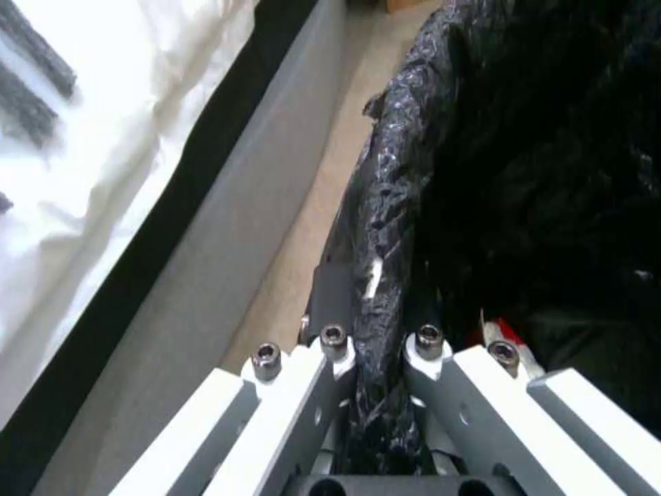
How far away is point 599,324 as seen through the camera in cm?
20.6

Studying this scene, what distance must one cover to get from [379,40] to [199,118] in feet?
2.561

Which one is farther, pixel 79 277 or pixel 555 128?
pixel 79 277

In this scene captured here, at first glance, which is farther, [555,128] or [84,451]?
[84,451]

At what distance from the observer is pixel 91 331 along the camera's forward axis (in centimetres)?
36.1

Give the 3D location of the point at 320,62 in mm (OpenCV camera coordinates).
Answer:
(-29, -353, 841)

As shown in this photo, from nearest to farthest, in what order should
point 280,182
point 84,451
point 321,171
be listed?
1. point 84,451
2. point 280,182
3. point 321,171

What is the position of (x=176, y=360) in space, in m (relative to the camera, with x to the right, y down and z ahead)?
(-0.230, 0.121, 0.498)

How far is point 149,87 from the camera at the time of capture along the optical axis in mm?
351

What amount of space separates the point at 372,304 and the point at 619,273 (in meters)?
0.186

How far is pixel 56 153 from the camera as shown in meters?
0.275

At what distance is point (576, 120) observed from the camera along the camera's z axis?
0.555ft

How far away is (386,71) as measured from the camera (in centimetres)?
95.6

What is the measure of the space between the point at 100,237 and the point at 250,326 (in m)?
0.322

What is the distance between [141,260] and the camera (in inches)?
16.34

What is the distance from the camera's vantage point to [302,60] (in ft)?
2.467

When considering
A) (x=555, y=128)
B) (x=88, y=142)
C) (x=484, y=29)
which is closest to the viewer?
(x=484, y=29)

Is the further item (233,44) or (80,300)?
(233,44)

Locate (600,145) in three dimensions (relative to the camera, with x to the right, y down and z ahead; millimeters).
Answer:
(138, -41, 172)

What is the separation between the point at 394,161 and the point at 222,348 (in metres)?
0.539

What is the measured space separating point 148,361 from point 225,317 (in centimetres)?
14.1

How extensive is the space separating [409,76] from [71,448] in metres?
0.465

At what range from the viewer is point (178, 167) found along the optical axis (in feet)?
1.500
